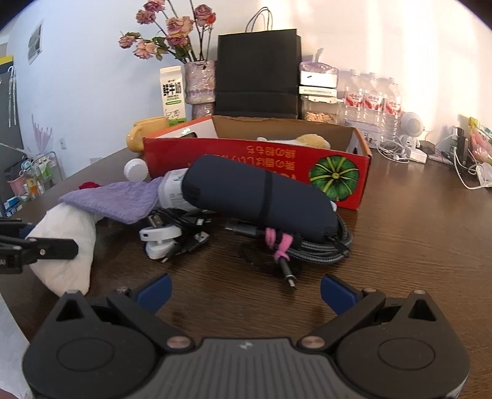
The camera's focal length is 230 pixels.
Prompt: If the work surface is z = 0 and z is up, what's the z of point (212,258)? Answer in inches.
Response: 0.0 in.

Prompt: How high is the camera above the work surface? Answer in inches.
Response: 5.4 in.

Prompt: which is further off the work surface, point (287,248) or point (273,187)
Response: Point (273,187).

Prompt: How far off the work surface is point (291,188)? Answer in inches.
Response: 2.1 in.

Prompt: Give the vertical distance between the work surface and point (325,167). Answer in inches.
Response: 2.0 in.

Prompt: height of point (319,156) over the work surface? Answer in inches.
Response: 2.5 in.

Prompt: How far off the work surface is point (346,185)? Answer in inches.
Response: 1.3 in.

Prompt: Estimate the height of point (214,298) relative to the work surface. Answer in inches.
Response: 0.0 in.

